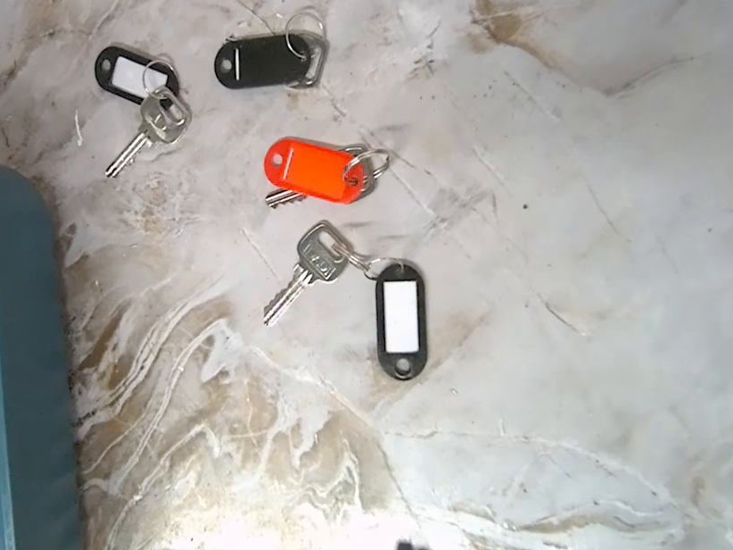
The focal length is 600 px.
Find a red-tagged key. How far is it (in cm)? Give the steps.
Location: (317, 170)
Endpoints: (265, 159), (365, 181)
Size in pixels = √((365 - 265)² + (181 - 159)²) = 102 px
Physical size ≈ 4.9 cm
Distance from the camera = focal length × physical size / size in pixels = 600 × 4.9 / 102 = 28.8 cm
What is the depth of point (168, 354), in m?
0.30
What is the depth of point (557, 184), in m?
0.26
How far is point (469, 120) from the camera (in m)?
0.27
